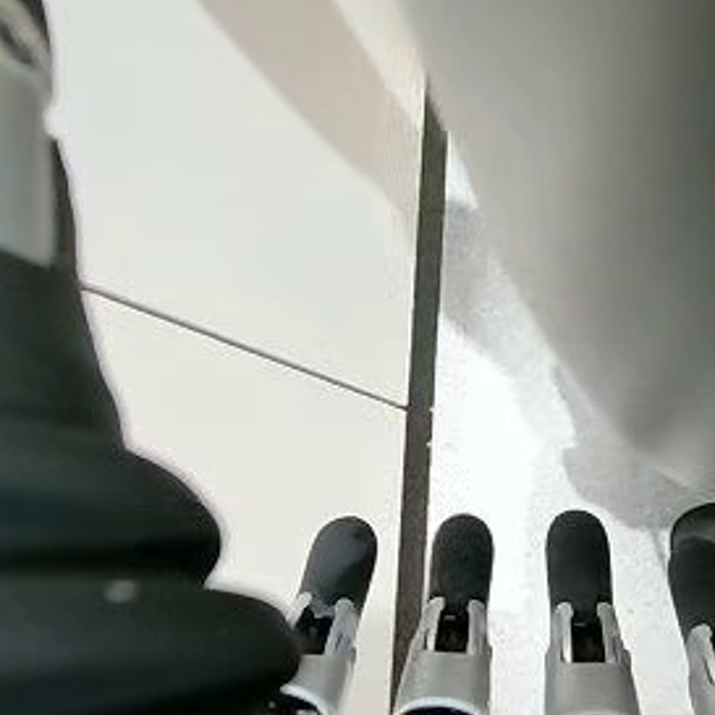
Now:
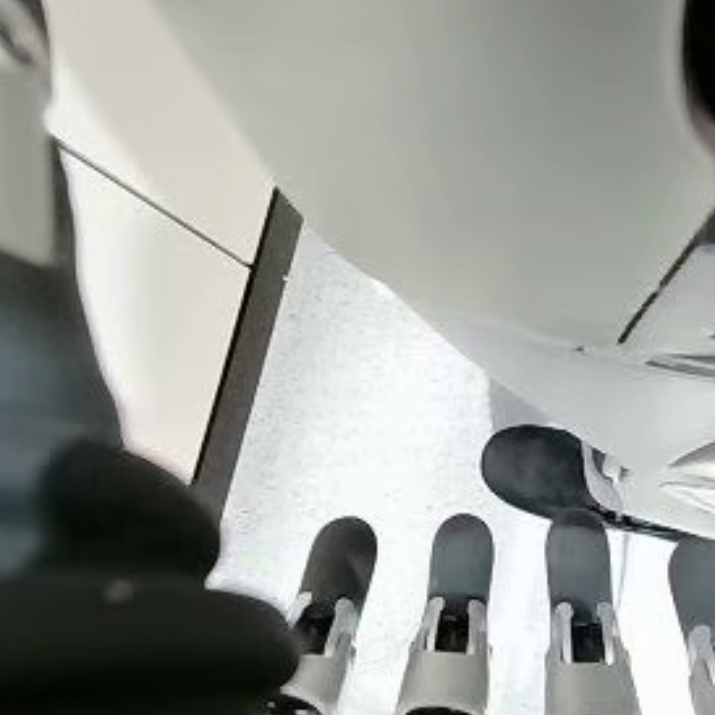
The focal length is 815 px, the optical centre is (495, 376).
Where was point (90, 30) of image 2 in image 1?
[242, 238]
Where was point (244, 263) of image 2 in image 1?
[399, 405]
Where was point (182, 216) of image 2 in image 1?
[340, 379]
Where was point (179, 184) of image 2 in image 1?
[333, 351]
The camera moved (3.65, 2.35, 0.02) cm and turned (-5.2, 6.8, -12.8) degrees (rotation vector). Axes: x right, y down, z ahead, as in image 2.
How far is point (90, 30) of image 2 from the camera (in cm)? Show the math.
Same point in image 1: (242, 238)
Lens distortion: too large to triangulate
Estimated depth ≈ 39.8 cm
